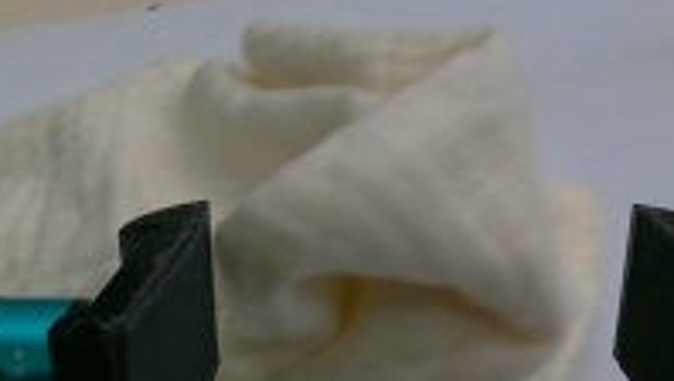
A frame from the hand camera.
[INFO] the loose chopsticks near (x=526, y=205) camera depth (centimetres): No loose chopsticks visible.
[INFO] estimated 3D distance, the crumpled cloth near (x=342, y=328) to the point at (x=512, y=1) (centimetres): 19
